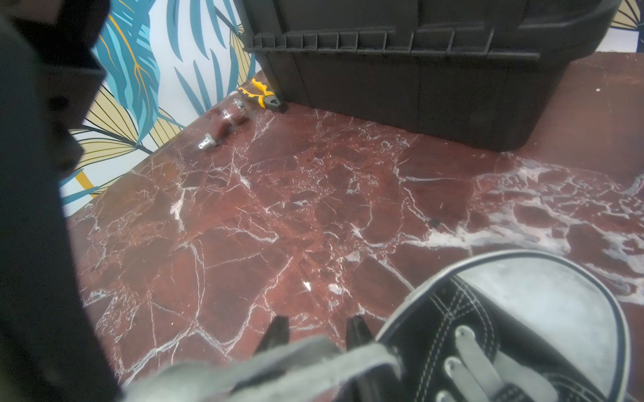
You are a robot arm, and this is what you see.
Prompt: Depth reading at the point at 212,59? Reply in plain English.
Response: The estimated depth of the point at 212,59 from the camera is 55.9 cm.

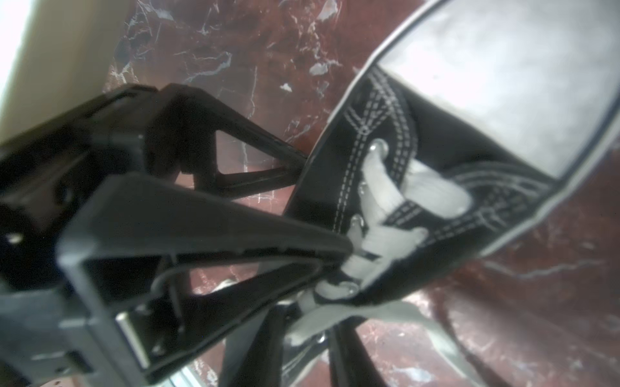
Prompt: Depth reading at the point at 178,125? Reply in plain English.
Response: The estimated depth of the point at 178,125 from the camera is 10.8 cm.

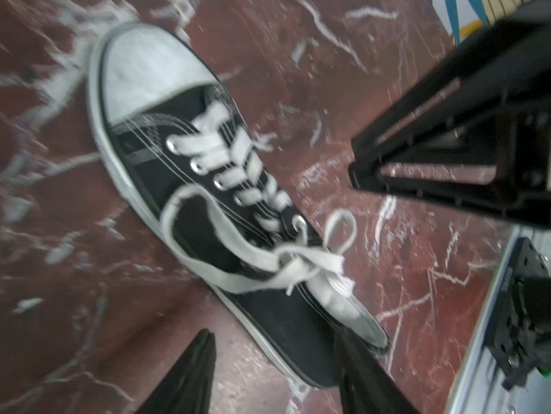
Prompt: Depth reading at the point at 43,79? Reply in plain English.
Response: The estimated depth of the point at 43,79 from the camera is 14.4 cm.

